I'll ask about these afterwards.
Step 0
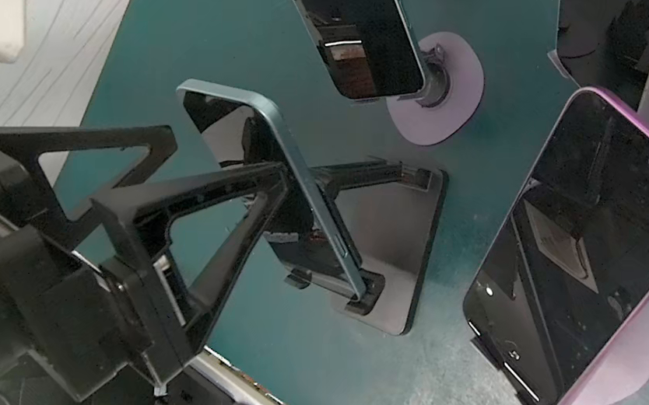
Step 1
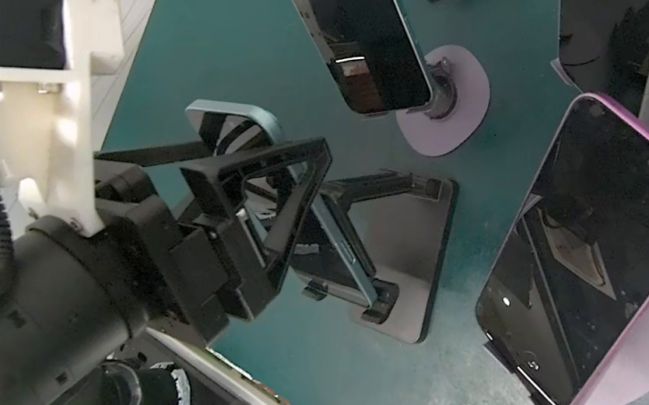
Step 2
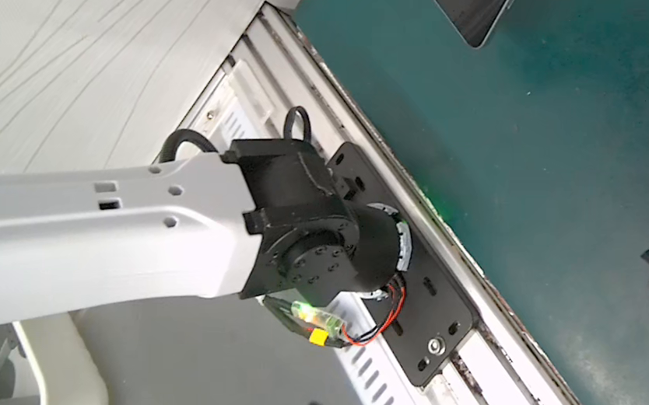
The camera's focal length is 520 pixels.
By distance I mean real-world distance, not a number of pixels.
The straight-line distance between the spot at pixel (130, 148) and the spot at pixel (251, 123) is 17.7cm.
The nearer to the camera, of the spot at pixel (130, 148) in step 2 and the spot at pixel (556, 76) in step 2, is the spot at pixel (556, 76) in step 2.
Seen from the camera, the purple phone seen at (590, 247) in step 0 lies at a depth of 19.9cm.
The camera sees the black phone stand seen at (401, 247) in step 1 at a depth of 40.2cm.
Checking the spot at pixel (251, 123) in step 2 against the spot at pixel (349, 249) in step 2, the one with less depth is the spot at pixel (349, 249) in step 2.
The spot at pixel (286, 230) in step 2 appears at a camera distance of 31.6cm.
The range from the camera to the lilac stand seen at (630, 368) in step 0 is 27.3cm.
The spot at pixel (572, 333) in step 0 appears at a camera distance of 21.6cm.
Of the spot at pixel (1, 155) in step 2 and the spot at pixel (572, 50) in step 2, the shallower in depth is the spot at pixel (572, 50) in step 2.
